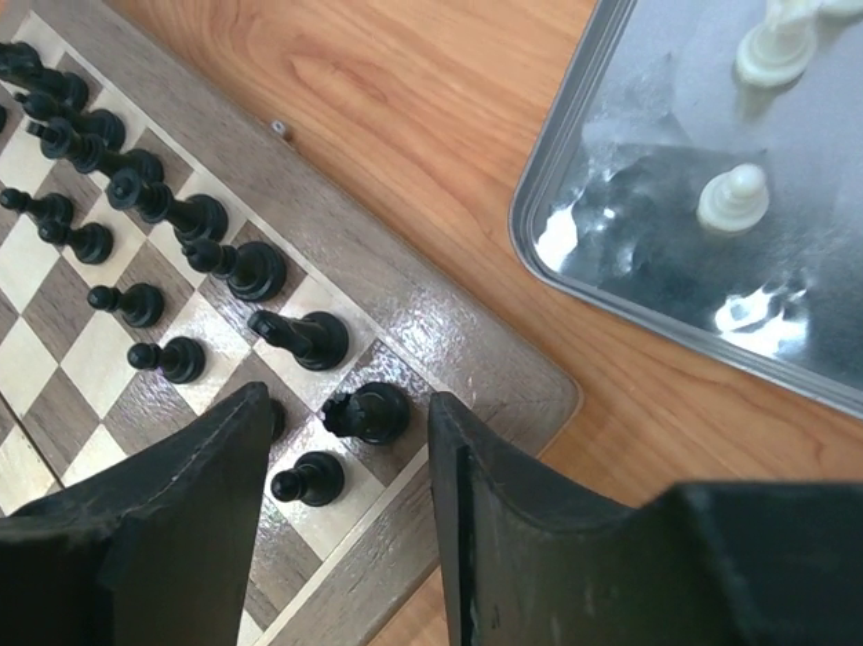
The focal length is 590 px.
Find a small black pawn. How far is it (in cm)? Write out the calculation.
Location: (309, 482)
Endpoints: (307, 453), (307, 504)
Size in the image = 504 − 453 = 51 px
Actual size ≈ 1.4 cm
Depth = focal length × actual size ÷ size in the image = 590 × 1.4 ÷ 51 = 16.2 cm
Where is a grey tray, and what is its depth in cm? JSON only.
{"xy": [816, 299], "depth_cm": 15.0}
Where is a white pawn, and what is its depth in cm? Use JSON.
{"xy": [735, 196], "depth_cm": 14.4}
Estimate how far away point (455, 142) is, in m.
0.195
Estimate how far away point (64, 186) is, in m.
0.229
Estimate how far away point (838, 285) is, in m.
0.148
